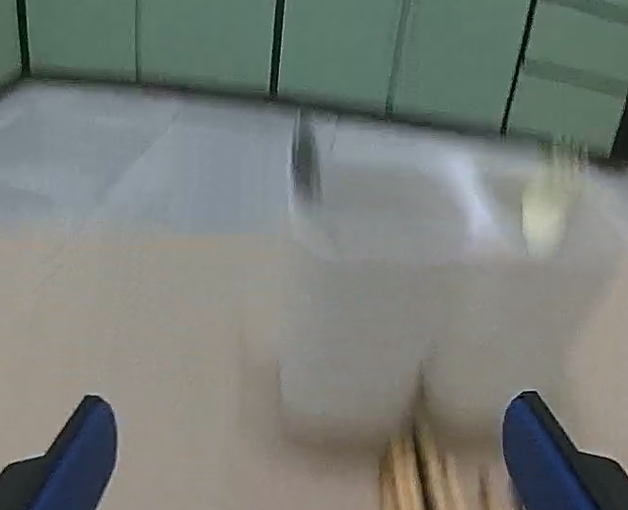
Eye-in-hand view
**Question:** Quick one: the pale fork located at [552, 196] or the white two-part utensil holder located at [434, 298], which is farther out from the camera?
**Answer:** the pale fork

**Question:** Judging from the image, how far is pixel [98, 146] from the dark spoon handle located at [305, 162] (m)?
**Answer:** 1.45 m

**Question:** Of the two, the beige table located at [119, 355] and the dark spoon handle located at [305, 162], which one is farther back?
**Answer:** the beige table

**Question:** Please tell me the depth of pixel [289, 48] as seen from the camera. Measure in m.
**Answer:** 1.69 m

**Question:** Where along the depth axis is pixel [77, 16], counting from the camera (m)?
**Answer:** 1.72 m

**Question:** Tell me how far into the scene pixel [209, 186] sits, measured from the camera. Measure in m.
**Answer:** 1.41 m

